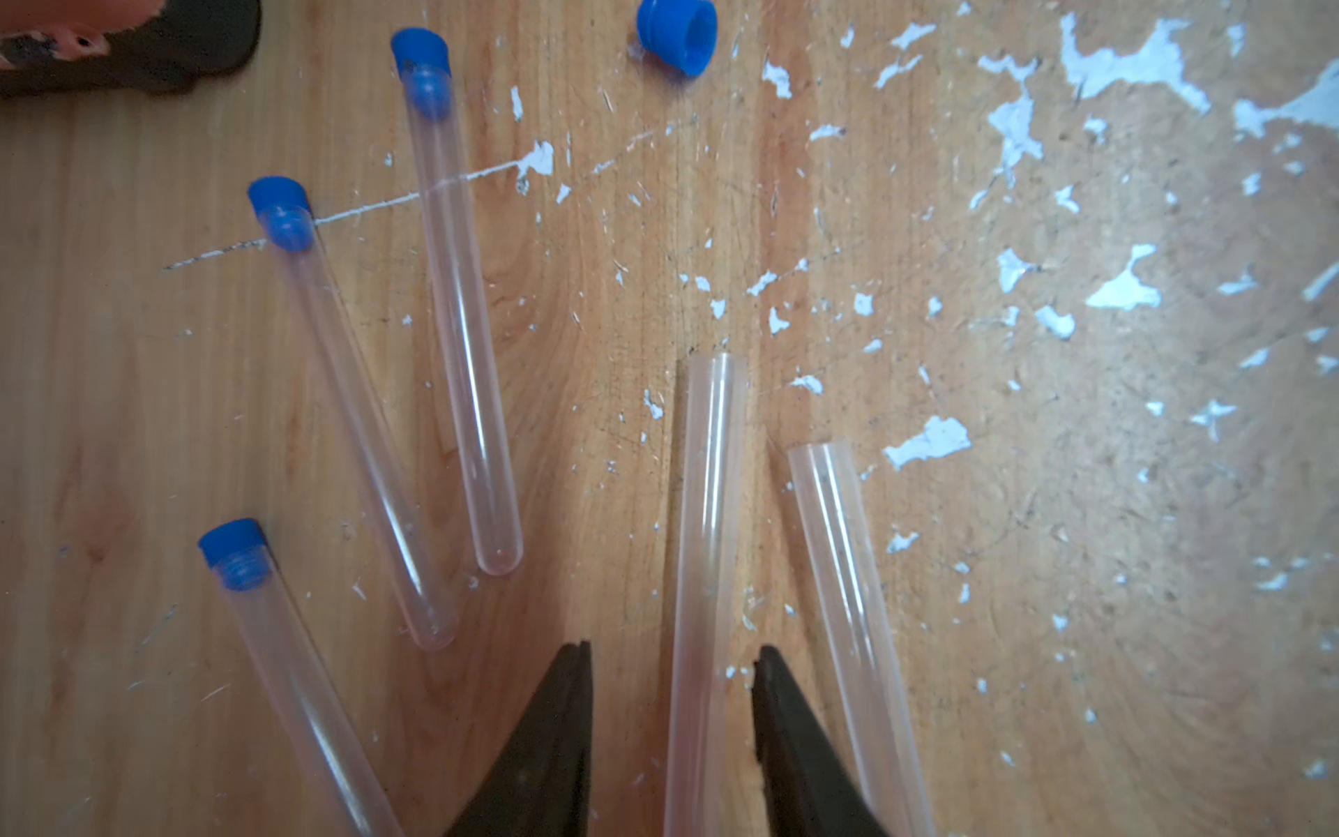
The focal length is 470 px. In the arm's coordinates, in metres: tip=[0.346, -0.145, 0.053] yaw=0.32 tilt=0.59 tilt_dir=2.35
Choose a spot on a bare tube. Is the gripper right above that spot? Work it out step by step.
Bare tube: pixel (820, 463)
Going straight down, the gripper lands at: (717, 603)
Error right in the picture ~ 0.028 m
Error up in the picture ~ 0.037 m
Picture right, in the arm's axes = (cos(yaw), sin(yaw)) = (cos(0.32), sin(0.32)) = (0.949, 0.315)
Picture up, in the arm's axes = (-sin(yaw), cos(yaw)) = (-0.315, 0.949)
Move = error right * picture right + error up * picture up = 0.028 * (0.949, 0.315) + 0.037 * (-0.315, 0.949) = (0.015, 0.044) m
Goal = tip + move = (0.346, -0.145) + (0.015, 0.044) = (0.361, -0.101) m
Distance to move = sqrt(0.015**2 + 0.044**2) = 0.046 m
Lined up (within 0.02 m)? 0.046 >= 0.02, so no
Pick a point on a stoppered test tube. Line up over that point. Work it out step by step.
Stoppered test tube: pixel (234, 547)
Going straight down, the gripper lands at: (717, 603)
Error right in the picture ~ -0.168 m
Error up in the picture ~ 0.008 m
Picture right, in the arm's axes = (cos(yaw), sin(yaw)) = (cos(0.32), sin(0.32)) = (0.949, 0.315)
Picture up, in the arm's axes = (-sin(yaw), cos(yaw)) = (-0.315, 0.949)
Move = error right * picture right + error up * picture up = -0.168 * (0.949, 0.315) + 0.008 * (-0.315, 0.949) = (-0.162, -0.045) m
Goal = tip + move = (0.346, -0.145) + (-0.162, -0.045) = (0.184, -0.190) m
Distance to move = sqrt((-0.162)**2 + (-0.045)**2) = 0.168 m
Lined up before the move (within 0.02 m)? 0.168 >= 0.02, so no
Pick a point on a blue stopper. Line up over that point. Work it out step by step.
Blue stopper: pixel (676, 42)
Going straight down, the gripper lands at: (717, 603)
Error right in the picture ~ -0.007 m
Error up in the picture ~ 0.145 m
Picture right, in the arm's axes = (cos(yaw), sin(yaw)) = (cos(0.32), sin(0.32)) = (0.949, 0.315)
Picture up, in the arm's axes = (-sin(yaw), cos(yaw)) = (-0.315, 0.949)
Move = error right * picture right + error up * picture up = -0.007 * (0.949, 0.315) + 0.145 * (-0.315, 0.949) = (-0.052, 0.135) m
Goal = tip + move = (0.346, -0.145) + (-0.052, 0.135) = (0.294, -0.010) m
Distance to move = sqrt((-0.052)**2 + 0.135**2) = 0.145 m
Lined up before the move (within 0.02 m)? 0.145 >= 0.02, so no
